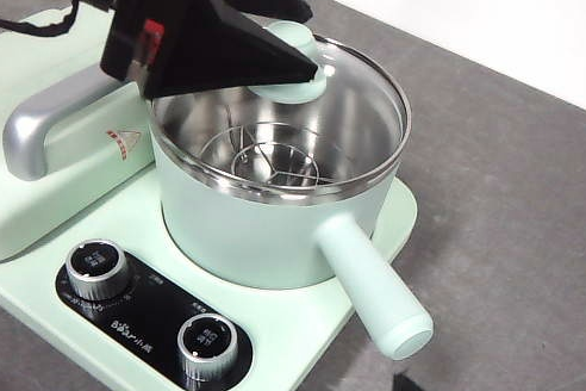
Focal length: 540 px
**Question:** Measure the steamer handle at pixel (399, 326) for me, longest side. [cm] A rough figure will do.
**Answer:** 9 cm.

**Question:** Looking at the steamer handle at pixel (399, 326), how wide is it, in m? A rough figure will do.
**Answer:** 0.03 m.

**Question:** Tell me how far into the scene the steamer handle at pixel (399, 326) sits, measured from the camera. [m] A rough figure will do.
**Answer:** 0.27 m.

